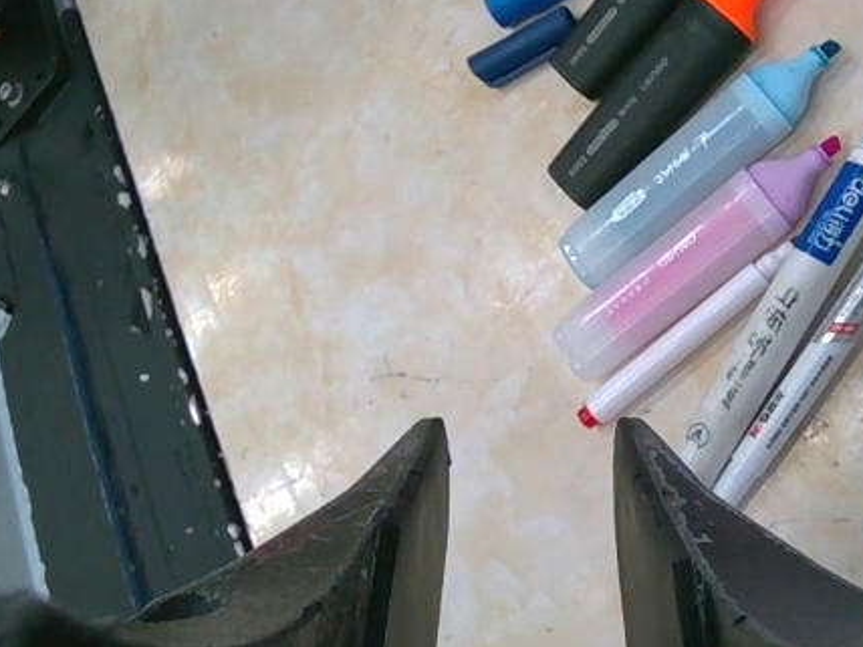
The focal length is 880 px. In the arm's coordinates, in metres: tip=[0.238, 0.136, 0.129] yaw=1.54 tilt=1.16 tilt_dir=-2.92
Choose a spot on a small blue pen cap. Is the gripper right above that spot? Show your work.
Small blue pen cap: pixel (527, 47)
Spot straight below the gripper: (739, 475)
Error right in the image: about -0.068 m
Error up in the image: about 0.150 m
Image right, in the arm's axes = (cos(yaw), sin(yaw)) = (cos(1.54), sin(1.54)) = (0.031, 1.000)
Image up, in the arm's axes = (-sin(yaw), cos(yaw)) = (-1.000, 0.031)
Move = error right * image right + error up * image up = -0.068 * (0.031, 1.000) + 0.150 * (-1.000, 0.031) = (-0.152, -0.063) m
Goal = tip + move = (0.238, 0.136) + (-0.152, -0.063) = (0.086, 0.073) m
Length of the move = sqrt((-0.152)^2 + (-0.063)^2) = 0.165 m
Lined up (within 0.02 m)? 0.165 >= 0.02, so no
